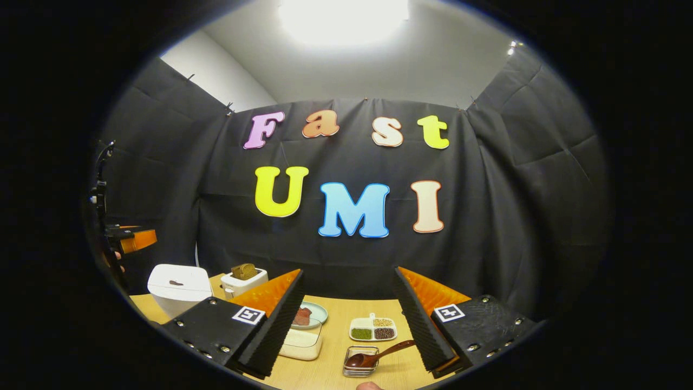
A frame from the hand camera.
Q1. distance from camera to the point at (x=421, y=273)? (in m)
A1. 0.752 metres.

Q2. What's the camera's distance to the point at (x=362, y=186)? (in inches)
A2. 34.7 inches.

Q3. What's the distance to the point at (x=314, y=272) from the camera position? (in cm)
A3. 81.4 centimetres.

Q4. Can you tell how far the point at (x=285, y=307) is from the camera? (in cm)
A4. 8.3 centimetres.

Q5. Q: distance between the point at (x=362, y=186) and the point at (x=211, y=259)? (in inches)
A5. 44.8 inches.

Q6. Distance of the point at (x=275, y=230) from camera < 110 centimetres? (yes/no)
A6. Yes.

